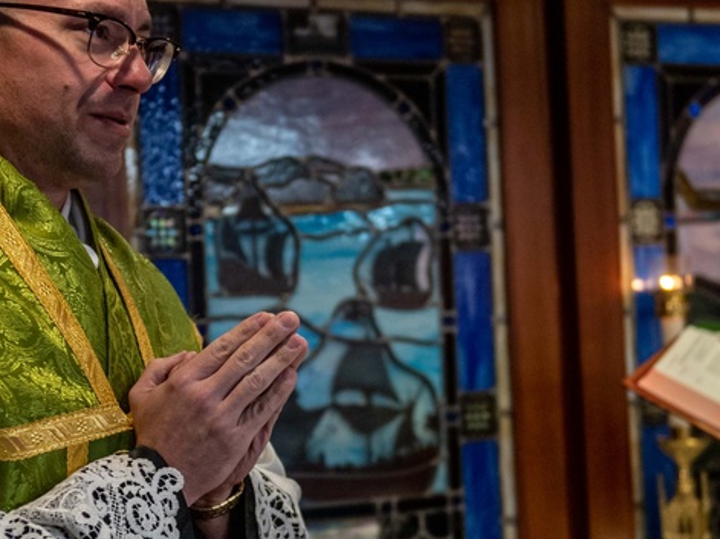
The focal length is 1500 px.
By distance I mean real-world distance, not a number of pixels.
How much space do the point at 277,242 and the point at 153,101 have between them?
0.48 metres

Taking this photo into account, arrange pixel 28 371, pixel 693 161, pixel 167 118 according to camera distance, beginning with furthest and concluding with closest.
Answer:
1. pixel 693 161
2. pixel 167 118
3. pixel 28 371

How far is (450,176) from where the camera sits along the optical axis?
413cm

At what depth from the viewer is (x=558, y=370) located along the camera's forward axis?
4.25 metres

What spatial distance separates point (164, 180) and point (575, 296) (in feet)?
4.05

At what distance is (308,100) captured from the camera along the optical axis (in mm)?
3965

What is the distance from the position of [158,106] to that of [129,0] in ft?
6.24

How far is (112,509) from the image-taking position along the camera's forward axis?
5.05 feet

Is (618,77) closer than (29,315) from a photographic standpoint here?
No

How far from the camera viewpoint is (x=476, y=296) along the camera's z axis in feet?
13.6

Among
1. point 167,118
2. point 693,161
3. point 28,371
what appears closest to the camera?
point 28,371

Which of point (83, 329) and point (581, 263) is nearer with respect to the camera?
point (83, 329)

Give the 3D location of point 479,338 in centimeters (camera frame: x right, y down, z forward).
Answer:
(33, 19, 415)

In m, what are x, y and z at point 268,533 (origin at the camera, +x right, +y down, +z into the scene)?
(-0.11, 0.33, 1.84)

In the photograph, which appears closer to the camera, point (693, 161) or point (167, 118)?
point (167, 118)

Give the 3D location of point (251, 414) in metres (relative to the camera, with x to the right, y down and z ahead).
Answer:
(-0.12, 0.16, 1.67)

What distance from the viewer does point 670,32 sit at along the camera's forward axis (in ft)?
14.7

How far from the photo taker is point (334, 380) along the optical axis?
394 cm

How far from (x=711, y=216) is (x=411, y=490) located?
1251 mm

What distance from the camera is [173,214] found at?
3.78 metres

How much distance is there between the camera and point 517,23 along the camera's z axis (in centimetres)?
424

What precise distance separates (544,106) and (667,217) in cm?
51

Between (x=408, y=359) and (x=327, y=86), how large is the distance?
2.50ft
